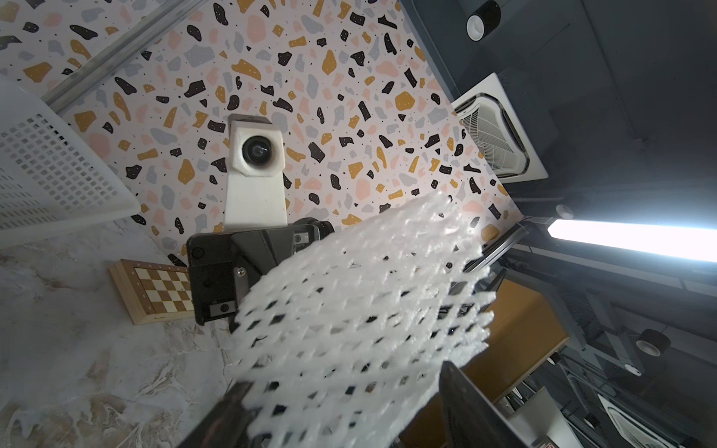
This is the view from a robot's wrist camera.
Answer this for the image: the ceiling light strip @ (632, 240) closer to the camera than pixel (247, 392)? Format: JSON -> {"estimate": false}
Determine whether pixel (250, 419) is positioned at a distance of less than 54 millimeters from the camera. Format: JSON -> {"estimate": false}
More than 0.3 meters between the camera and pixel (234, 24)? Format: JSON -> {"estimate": true}
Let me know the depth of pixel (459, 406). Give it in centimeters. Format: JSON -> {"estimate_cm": 7.4}
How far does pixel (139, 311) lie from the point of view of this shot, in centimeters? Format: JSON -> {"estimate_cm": 45.1}
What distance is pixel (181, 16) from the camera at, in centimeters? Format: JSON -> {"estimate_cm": 63.0}
